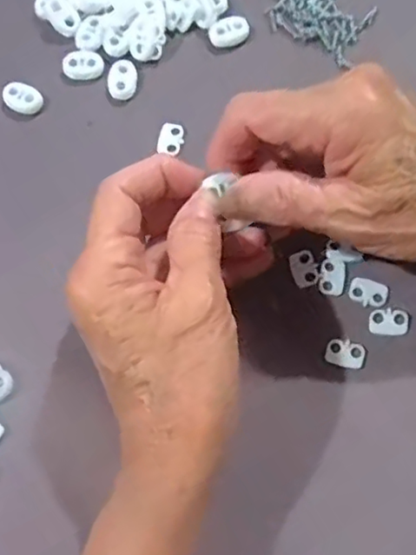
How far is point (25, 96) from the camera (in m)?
0.328
